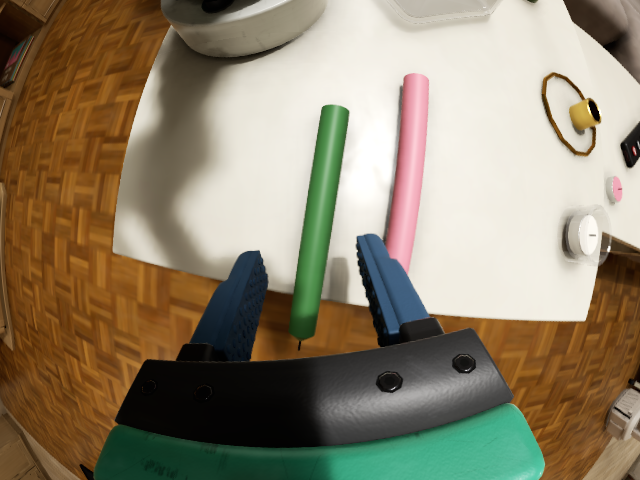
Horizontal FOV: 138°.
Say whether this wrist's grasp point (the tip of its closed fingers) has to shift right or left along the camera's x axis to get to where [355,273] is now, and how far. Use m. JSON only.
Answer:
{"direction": "right", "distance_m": 0.029}

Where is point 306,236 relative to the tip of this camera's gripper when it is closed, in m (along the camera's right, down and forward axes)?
(-0.004, -0.011, 0.043)

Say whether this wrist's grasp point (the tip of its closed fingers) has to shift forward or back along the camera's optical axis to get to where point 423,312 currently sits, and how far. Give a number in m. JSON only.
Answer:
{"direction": "back", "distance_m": 0.056}

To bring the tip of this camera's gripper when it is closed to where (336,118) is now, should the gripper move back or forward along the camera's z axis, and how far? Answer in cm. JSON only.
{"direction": "forward", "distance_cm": 3.7}

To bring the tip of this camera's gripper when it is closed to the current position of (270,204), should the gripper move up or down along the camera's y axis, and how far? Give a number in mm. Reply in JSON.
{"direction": "up", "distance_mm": 34}

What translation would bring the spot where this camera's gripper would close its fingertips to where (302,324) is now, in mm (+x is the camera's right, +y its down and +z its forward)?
(-7, 46, 45)

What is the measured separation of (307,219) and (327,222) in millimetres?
13

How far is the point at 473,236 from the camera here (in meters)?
0.178

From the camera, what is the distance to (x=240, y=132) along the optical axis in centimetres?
17.9

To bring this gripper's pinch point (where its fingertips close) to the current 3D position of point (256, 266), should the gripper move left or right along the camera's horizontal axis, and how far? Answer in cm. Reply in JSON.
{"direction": "left", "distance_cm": 2.2}

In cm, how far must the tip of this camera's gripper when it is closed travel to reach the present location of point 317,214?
4.8

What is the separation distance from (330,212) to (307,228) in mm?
17

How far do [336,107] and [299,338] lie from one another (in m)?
0.154

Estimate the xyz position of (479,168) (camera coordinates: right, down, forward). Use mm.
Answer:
(123, -55, 175)

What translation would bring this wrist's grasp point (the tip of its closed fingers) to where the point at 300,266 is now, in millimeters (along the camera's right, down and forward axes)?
(-8, 8, 46)

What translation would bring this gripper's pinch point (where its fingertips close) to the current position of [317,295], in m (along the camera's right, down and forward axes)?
(0.003, 0.027, 0.047)

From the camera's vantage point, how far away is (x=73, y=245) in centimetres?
65.9

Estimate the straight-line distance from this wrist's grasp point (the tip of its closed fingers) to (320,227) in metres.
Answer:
0.045

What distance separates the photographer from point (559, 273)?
0.176m

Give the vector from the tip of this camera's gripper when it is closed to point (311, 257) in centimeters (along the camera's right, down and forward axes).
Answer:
(-0.1, 0.2, 4.3)
